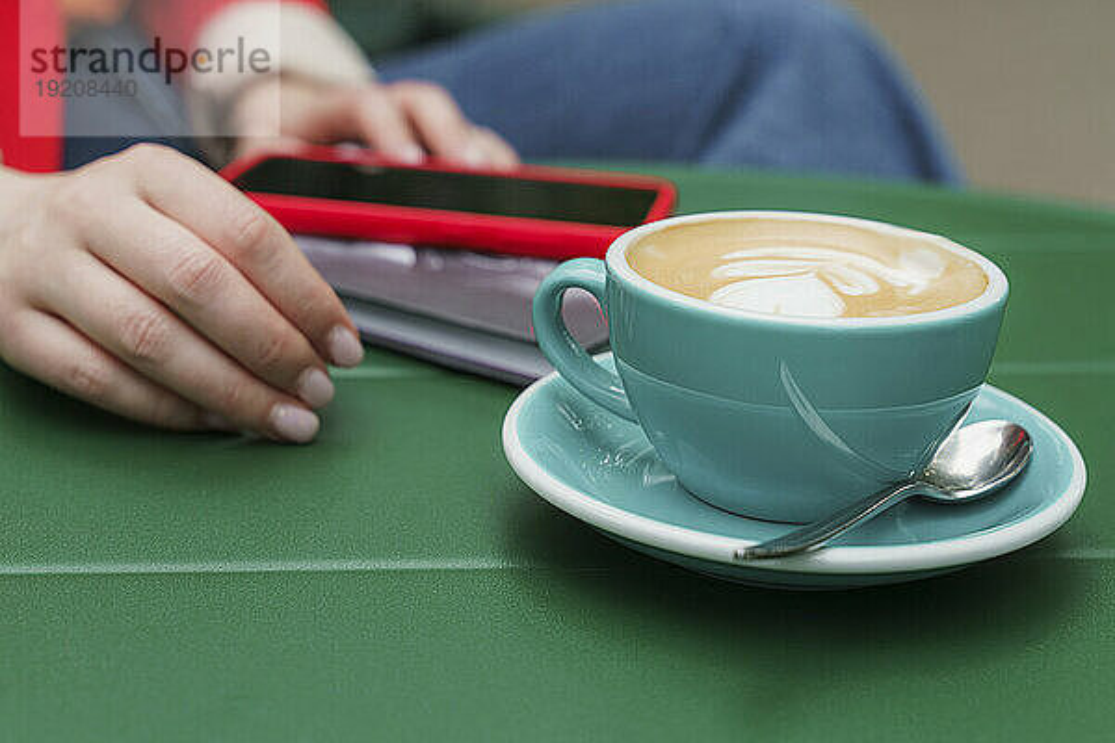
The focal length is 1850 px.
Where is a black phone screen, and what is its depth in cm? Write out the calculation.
Position in the image: (450, 192)
Endpoints: (238, 177), (647, 207)
Apparent size = √((647 - 238)² + (207 - 177)²) = 410 px
Actual size ≈ 14.0 cm
Distance from the camera = focal length × actual size / apparent size = 1850 × 14.0 / 410 = 63.2 cm
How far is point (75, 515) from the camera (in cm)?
46.9
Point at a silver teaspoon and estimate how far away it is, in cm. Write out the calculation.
Position in the image: (941, 483)
Endpoints: (736, 558), (1026, 439)
Apparent size = √((1026 - 736)² + (558 - 439)²) = 313 px
Actual size ≈ 7.8 cm
Distance from the camera = focal length × actual size / apparent size = 1850 × 7.8 / 313 = 46.1 cm
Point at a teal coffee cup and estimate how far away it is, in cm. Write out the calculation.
Position in the image: (783, 364)
Endpoints: (537, 338), (983, 379)
Apparent size = √((983 - 537)² + (379 - 338)²) = 448 px
Actual size ≈ 10.5 cm
Distance from the camera = focal length × actual size / apparent size = 1850 × 10.5 / 448 = 43.4 cm
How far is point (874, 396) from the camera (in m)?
0.427
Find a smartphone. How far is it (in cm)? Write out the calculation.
Position in the image: (452, 201)
Endpoints: (222, 171), (664, 216)
Apparent size = √((664 - 222)² + (216 - 171)²) = 444 px
Actual size ≈ 14.9 cm
Distance from the camera = focal length × actual size / apparent size = 1850 × 14.9 / 444 = 62.1 cm
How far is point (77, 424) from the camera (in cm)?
52.3
